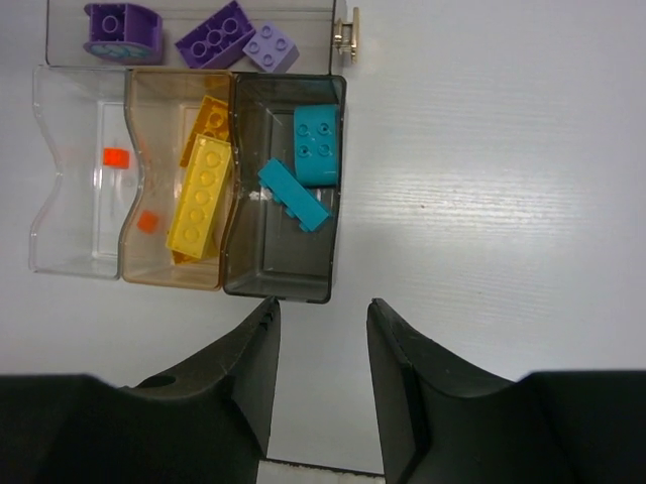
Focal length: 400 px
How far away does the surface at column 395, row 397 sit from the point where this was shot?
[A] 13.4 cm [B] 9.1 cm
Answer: B
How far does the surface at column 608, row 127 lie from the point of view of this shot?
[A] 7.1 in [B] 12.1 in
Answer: B
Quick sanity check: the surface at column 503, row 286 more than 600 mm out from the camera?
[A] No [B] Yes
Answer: A
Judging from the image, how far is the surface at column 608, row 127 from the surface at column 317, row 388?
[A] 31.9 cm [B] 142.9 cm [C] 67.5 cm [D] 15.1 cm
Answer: A
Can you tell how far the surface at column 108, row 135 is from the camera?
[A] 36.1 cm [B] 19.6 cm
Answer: A
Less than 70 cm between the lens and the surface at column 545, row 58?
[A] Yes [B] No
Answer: A
